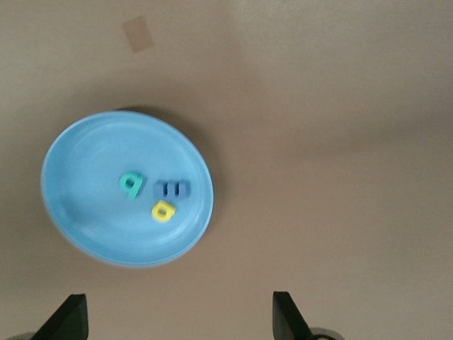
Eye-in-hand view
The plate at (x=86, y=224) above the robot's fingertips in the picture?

Yes.

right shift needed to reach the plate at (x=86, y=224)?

no

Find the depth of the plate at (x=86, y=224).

The depth is 39.5 centimeters.

